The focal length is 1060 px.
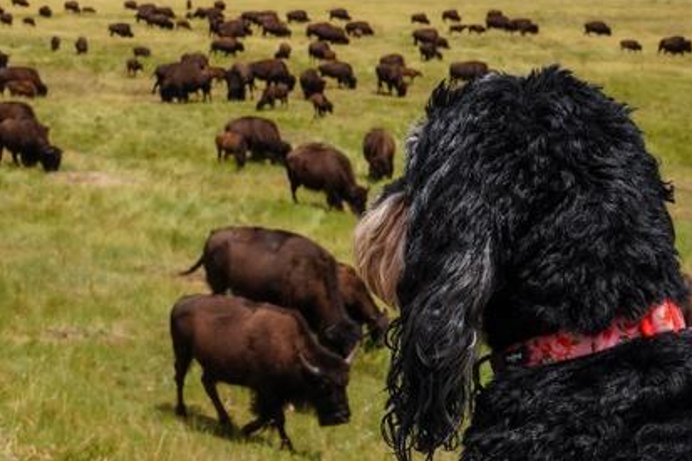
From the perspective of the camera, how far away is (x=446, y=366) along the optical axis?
1.99 metres

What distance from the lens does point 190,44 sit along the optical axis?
4902 cm

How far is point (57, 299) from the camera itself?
43.5 ft

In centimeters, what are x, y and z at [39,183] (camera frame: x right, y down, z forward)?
(-598, -92, 2119)

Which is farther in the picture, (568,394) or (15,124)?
(15,124)

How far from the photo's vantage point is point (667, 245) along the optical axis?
200 cm

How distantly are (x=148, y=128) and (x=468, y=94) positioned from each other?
26725mm

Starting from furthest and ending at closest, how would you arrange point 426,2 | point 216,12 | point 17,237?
point 426,2
point 216,12
point 17,237

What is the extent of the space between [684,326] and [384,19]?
207 ft

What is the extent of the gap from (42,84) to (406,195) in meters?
33.6

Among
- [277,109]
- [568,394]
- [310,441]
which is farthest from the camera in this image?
[277,109]

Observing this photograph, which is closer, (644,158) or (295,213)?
(644,158)

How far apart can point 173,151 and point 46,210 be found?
23.3ft

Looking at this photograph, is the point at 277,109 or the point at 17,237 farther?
the point at 277,109

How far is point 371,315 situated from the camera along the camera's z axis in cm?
1404

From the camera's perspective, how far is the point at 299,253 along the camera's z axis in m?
13.5

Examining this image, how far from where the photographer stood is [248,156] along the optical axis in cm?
2644

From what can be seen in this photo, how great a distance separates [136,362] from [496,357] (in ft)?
33.6

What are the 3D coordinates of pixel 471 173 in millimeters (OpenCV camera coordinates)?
(237, -107, 1991)

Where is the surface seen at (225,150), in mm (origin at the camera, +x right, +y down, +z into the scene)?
(-2832, -1898, 25225)

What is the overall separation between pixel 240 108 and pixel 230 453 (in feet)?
82.4

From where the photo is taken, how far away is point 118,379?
11447 millimetres

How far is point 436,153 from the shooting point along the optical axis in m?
2.06
